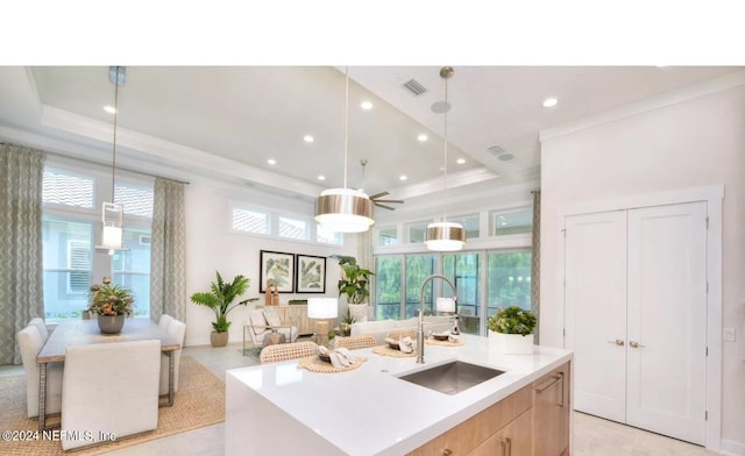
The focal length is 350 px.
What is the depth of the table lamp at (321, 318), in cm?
267.8
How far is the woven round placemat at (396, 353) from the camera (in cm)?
244.1
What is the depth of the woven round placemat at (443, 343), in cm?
284.7
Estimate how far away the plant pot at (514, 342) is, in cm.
252.7
